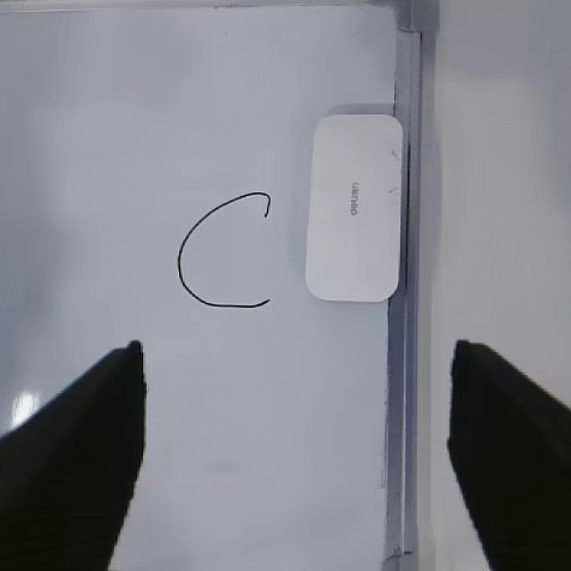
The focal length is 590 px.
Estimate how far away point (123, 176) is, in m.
0.454
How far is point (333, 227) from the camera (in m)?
0.389
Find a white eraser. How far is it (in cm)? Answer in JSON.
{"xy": [354, 221], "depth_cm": 38.7}
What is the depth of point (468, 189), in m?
0.423
